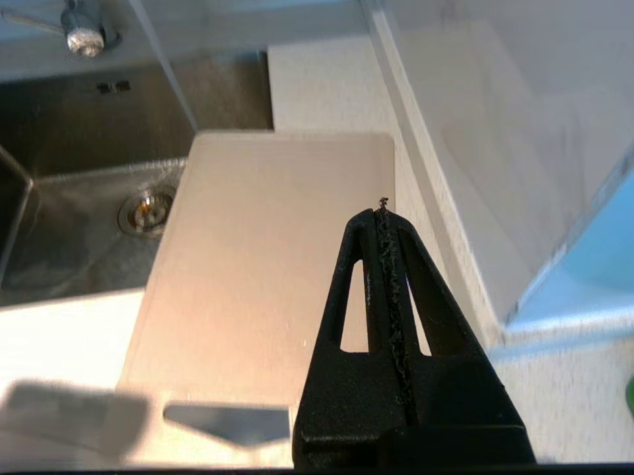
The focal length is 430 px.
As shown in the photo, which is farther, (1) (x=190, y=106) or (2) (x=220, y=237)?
(1) (x=190, y=106)

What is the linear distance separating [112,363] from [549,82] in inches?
16.19

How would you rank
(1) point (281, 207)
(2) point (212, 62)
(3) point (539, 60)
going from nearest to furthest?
(3) point (539, 60), (1) point (281, 207), (2) point (212, 62)

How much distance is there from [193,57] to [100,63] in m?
0.143

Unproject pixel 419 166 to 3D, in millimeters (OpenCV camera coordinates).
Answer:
(114, -79, 467)

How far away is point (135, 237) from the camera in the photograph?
0.729m

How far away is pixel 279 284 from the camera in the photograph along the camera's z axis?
0.426 meters

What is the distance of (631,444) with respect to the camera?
0.328 meters

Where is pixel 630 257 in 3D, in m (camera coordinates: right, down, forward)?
(0.197, 0.013, 0.254)

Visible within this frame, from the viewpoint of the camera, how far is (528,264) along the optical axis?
27.5cm

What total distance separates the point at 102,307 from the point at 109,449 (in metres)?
0.134

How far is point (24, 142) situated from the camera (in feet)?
2.440

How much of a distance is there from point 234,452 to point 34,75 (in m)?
0.633

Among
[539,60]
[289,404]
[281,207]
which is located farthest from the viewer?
[281,207]

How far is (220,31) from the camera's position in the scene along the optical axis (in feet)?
2.217

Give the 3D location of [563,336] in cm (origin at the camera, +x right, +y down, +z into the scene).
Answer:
(20.4, 8.2, 33.7)

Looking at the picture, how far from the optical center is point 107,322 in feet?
1.380

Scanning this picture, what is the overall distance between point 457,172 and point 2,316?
46.2cm

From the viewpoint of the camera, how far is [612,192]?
0.634 feet

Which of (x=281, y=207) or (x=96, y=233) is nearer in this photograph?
(x=281, y=207)

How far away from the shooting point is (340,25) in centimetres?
65.4

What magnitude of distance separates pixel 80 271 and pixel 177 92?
0.329 metres
